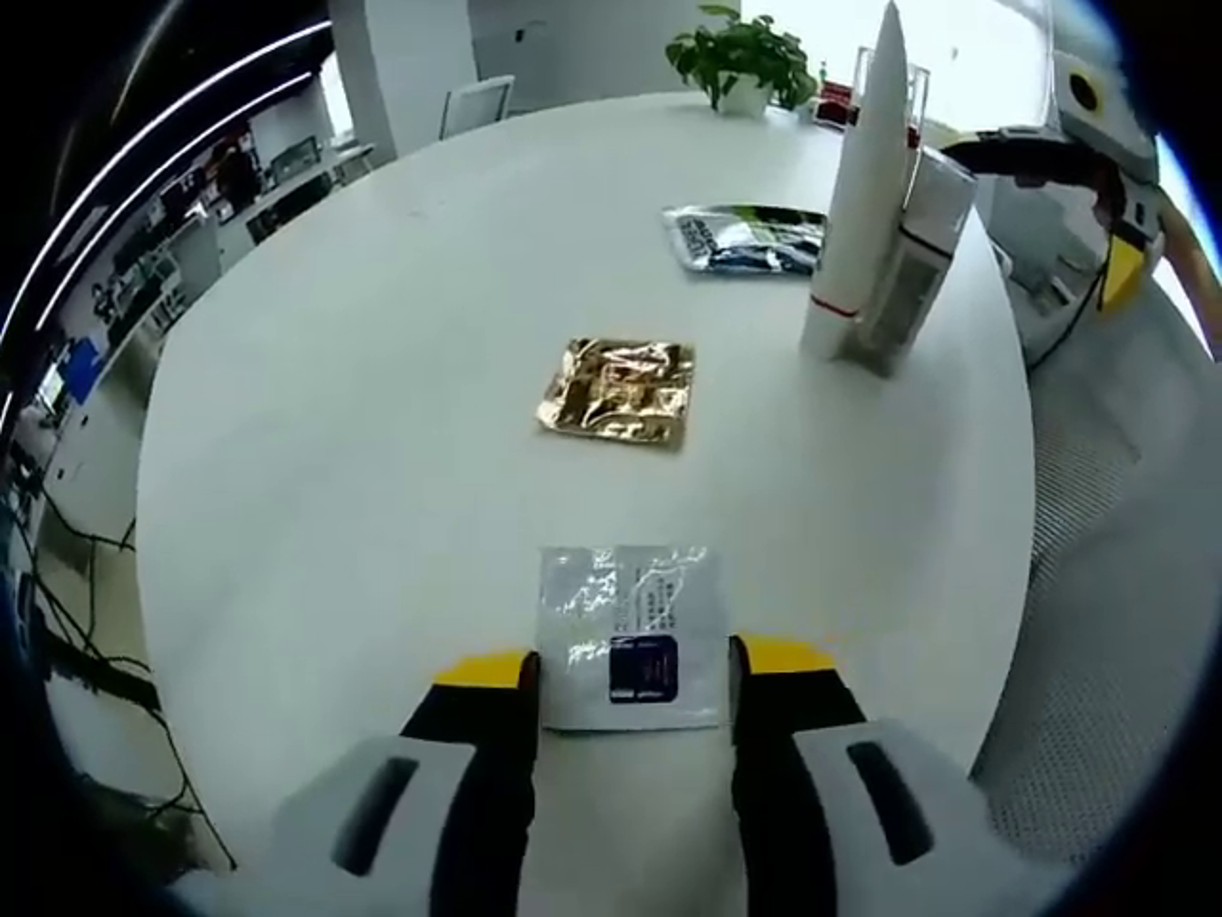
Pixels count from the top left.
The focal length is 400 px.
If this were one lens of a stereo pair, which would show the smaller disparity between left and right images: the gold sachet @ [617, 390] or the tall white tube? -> The gold sachet
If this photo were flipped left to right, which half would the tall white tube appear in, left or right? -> Left
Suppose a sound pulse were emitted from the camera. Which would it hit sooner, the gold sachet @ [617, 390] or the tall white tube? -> The tall white tube
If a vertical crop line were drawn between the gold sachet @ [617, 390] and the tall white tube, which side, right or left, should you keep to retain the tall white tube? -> Right
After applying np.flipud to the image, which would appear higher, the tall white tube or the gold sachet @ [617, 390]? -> The gold sachet
